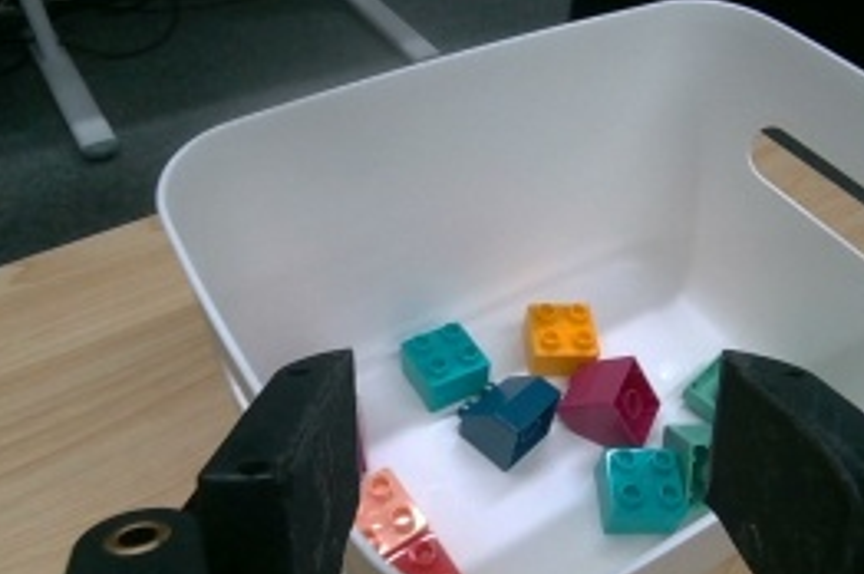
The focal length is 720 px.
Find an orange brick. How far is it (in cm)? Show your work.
Location: (562, 334)
Opposite edges: (562, 301), (562, 377)
Span in the image = 377 - 301 = 76 px
True span ≈ 3.8 cm
Distance from the camera = focal length * true span / span in the image = 720 * 3.8 / 76 = 36.0 cm
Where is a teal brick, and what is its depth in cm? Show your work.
Location: (446, 367)
Opposite edges: (410, 383), (481, 348)
Span in the image = sqrt((481 - 410)^2 + (383 - 348)^2) = 79 px
True span ≈ 3.7 cm
Distance from the camera = focal length * true span / span in the image = 720 * 3.7 / 79 = 33.7 cm
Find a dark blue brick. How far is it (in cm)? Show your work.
Location: (509, 420)
Opposite edges: (478, 447), (545, 379)
Span in the image = sqrt((545 - 478)^2 + (447 - 379)^2) = 95 px
True span ≈ 4.2 cm
Distance from the camera = focal length * true span / span in the image = 720 * 4.2 / 95 = 31.8 cm
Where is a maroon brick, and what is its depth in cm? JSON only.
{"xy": [611, 404], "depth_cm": 31.3}
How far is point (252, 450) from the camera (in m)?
0.076
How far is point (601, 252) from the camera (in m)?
0.393
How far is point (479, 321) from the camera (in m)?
0.367
